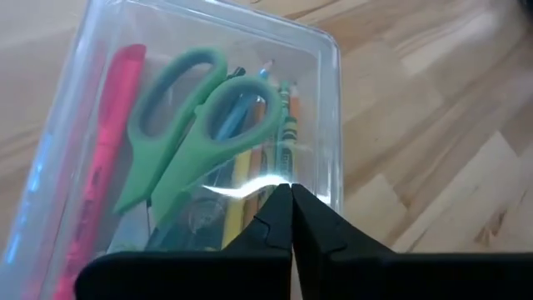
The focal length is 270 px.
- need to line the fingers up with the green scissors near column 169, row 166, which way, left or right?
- left
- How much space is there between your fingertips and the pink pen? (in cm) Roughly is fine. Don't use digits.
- nine centimetres
